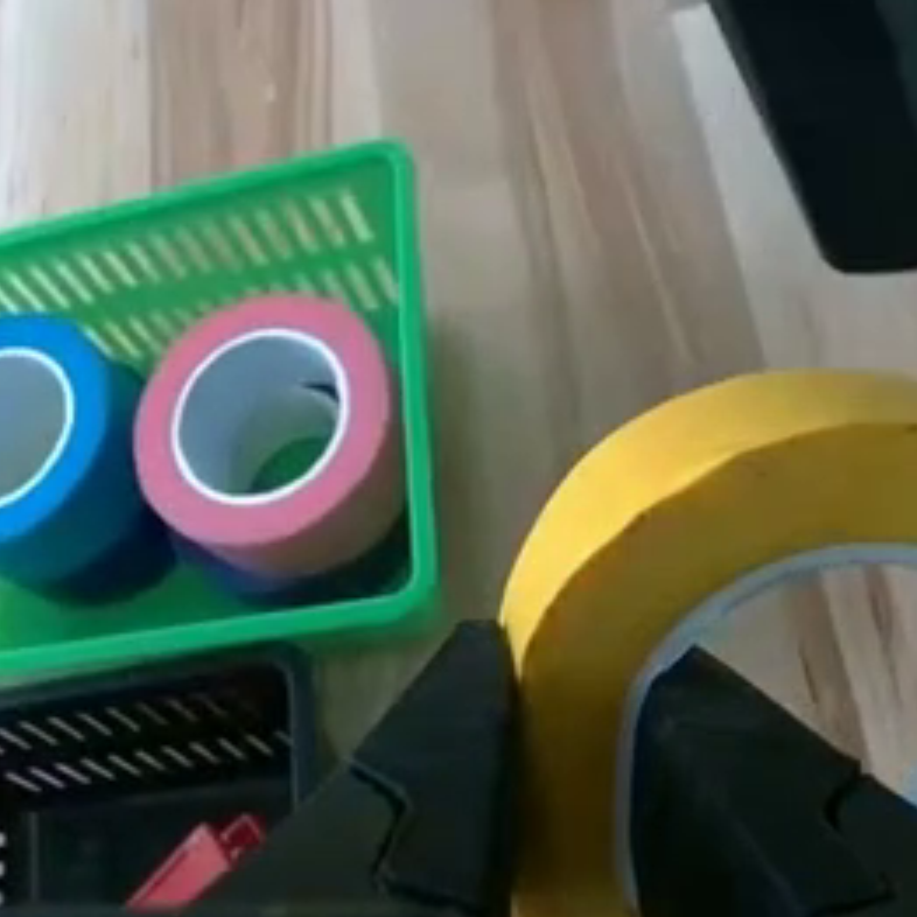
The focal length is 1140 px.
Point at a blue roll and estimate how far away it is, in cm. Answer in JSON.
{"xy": [15, 495], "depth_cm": 25.6}
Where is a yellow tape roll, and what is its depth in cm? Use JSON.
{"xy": [785, 463], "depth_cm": 8.5}
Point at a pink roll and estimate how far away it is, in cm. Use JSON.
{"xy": [271, 376], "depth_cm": 26.6}
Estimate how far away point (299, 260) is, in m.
0.279
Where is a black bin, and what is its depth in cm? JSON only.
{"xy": [15, 796], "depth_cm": 27.4}
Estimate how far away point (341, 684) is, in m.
0.274
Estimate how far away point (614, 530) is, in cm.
8.8
